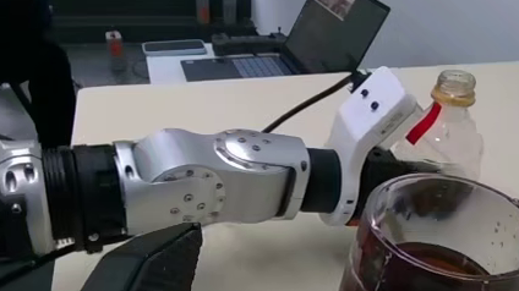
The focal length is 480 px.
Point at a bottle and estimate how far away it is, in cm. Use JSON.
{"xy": [446, 137], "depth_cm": 40.4}
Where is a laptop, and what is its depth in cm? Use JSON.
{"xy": [339, 21], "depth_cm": 107.2}
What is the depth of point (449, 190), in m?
0.195
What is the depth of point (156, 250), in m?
0.080
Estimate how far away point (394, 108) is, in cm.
29.6
